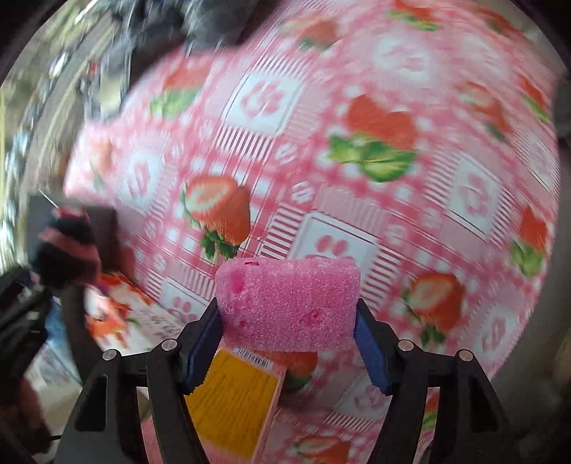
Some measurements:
Depth comparison of the strawberry tablecloth near <357, 107> and the yellow-topped box near <232, 396>: the farther is the strawberry tablecloth.
Depth comparison of the point at <325, 406> and the pink sponge near <289, 303>: the farther is the point at <325, 406>.
Depth comparison of the point at <348, 338> and the point at <312, 61>: the farther is the point at <312, 61>.
The distance between the lens and the point at <143, 106> is 21.4cm.
Looking through the camera, the point at <225, 181> is about 20.6cm away.
